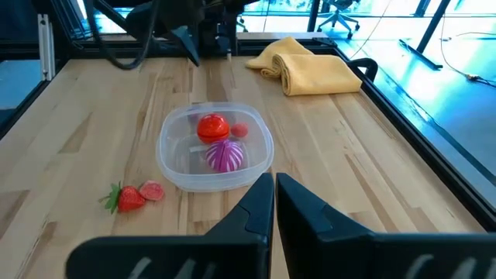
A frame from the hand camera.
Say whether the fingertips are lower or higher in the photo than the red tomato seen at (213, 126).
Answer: Lower.
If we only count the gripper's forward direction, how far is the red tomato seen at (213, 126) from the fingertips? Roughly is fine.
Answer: About 0.31 m.
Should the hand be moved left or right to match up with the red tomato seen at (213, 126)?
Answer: Left.
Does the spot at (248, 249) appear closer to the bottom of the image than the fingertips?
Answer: Yes.
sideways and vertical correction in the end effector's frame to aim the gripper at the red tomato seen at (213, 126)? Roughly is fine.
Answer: 0.08 m left and 0.07 m down.
